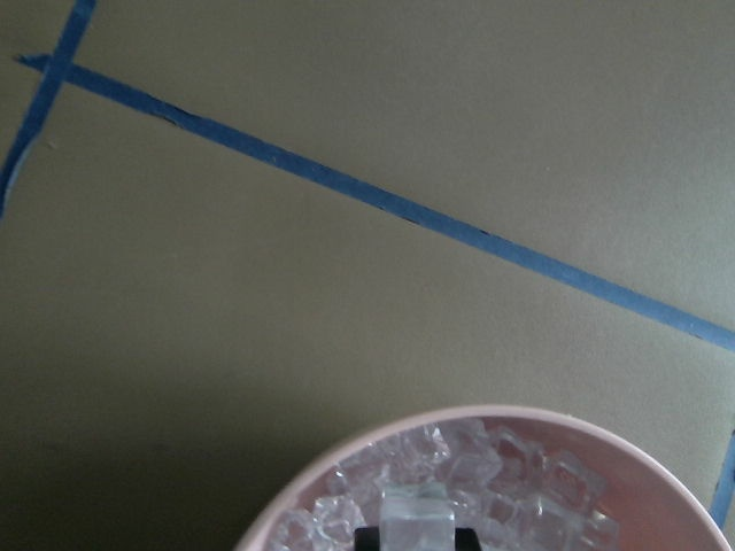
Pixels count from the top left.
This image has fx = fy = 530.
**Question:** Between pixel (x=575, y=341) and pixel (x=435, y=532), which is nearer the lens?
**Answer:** Pixel (x=435, y=532).

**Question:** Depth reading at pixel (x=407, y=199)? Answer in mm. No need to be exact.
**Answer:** 278 mm.

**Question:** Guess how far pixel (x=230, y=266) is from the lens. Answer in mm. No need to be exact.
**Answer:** 268 mm.

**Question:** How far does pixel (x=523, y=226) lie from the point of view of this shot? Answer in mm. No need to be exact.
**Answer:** 283 mm.

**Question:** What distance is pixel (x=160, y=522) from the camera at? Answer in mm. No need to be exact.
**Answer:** 258 mm.

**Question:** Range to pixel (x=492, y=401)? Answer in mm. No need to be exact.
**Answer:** 277 mm.

